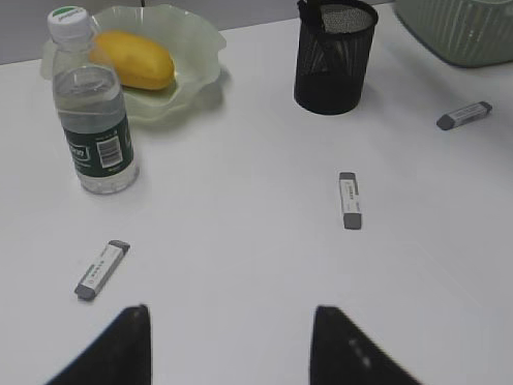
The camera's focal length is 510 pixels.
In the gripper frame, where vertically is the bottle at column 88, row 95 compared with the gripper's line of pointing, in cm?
up by 0.6 cm
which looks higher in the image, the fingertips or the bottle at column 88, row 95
the bottle at column 88, row 95
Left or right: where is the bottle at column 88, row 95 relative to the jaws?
left
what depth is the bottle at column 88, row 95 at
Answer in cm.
42.8 cm
